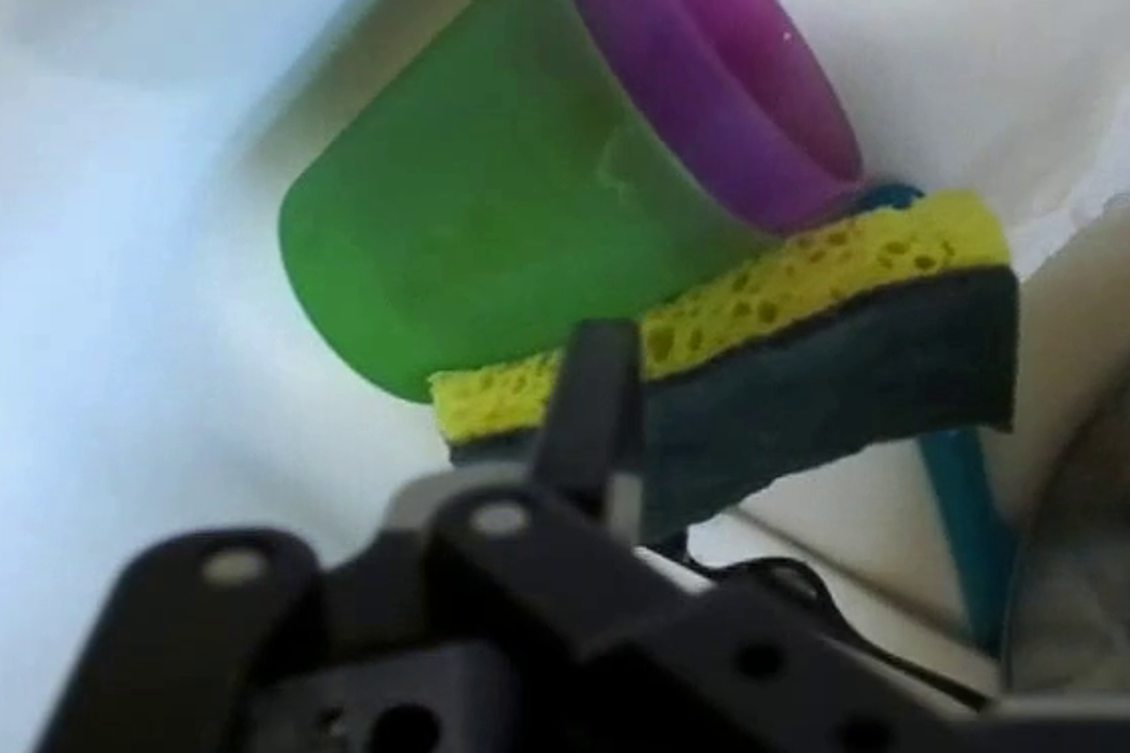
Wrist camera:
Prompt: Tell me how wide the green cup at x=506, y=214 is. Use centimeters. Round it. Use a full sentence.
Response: Measured across, the green cup at x=506, y=214 comes to 6 cm.

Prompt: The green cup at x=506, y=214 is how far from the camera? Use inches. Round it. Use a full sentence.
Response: The green cup at x=506, y=214 sits 11 in from the camera.

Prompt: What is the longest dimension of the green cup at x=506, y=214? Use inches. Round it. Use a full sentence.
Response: Tip to tip, the green cup at x=506, y=214 measures about 4 in.

